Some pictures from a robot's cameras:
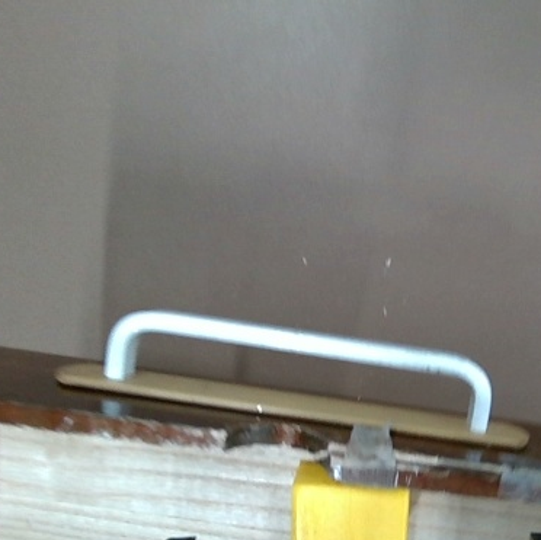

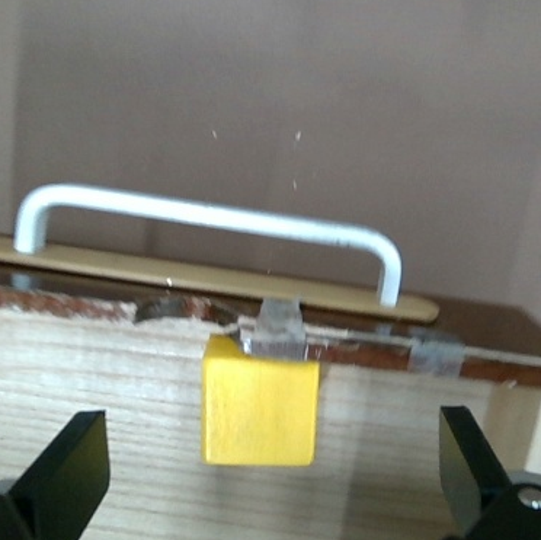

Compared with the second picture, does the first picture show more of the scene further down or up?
up
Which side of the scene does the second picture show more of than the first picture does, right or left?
right
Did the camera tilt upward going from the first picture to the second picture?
no
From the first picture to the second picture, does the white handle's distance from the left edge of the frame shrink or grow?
shrink
